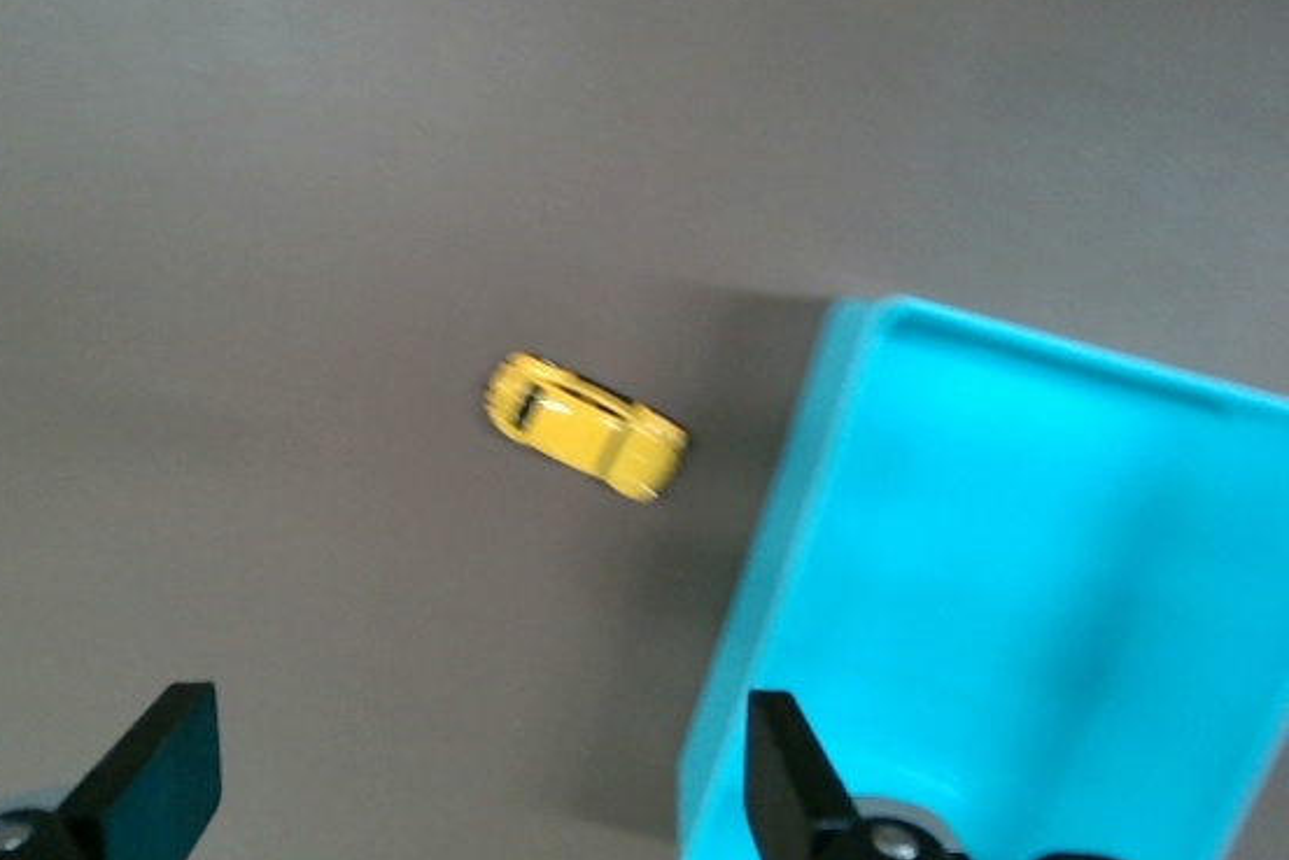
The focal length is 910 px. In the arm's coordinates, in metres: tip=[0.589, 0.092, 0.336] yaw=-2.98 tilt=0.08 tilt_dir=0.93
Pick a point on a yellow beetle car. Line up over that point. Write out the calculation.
Yellow beetle car: at (560, 413)
Going straight down, the gripper lands at: (557, 391)
Gap right in the image ≈ 0.001 m
Gap up in the image ≈ -0.011 m
Image right, in the arm's axes = (cos(yaw), sin(yaw)) = (cos(-2.98), sin(-2.98)) = (-0.987, -0.161)
Image up, in the arm's axes = (-sin(yaw), cos(yaw)) = (0.161, -0.987)
Move = gap right · image right + gap up · image up = 0.001 · (-0.987, -0.161) + (-0.011) · (0.161, -0.987) = (-0.003, 0.011) m
New position = tip + move = (0.589, 0.092) + (-0.003, 0.011) = (0.586, 0.103) m
Length of the move = √((-0.003)² + 0.011²) = 0.011 m
Already lined up (within 0.02 m)? 0.011 < 0.02, so yes
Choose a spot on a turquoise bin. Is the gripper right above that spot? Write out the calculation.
Turquoise bin: at (1012, 593)
Going straight down, the gripper lands at: (557, 391)
Gap right in the image ≈ 0.257 m
Gap up in the image ≈ -0.121 m
Image right, in the arm's axes = (cos(yaw), sin(yaw)) = (cos(-2.98), sin(-2.98)) = (-0.987, -0.161)
Image up, in the arm's axes = (-sin(yaw), cos(yaw)) = (0.161, -0.987)
Move = gap right · image right + gap up · image up = 0.257 · (-0.987, -0.161) + (-0.121) · (0.161, -0.987) = (-0.273, 0.078) m
New position = tip + move = (0.589, 0.092) + (-0.273, 0.078) = (0.316, 0.170) m
Length of the move = √((-0.273)² + 0.078²) = 0.284 m
Lined up (within 0.02 m)? 0.284 ≥ 0.02, so no
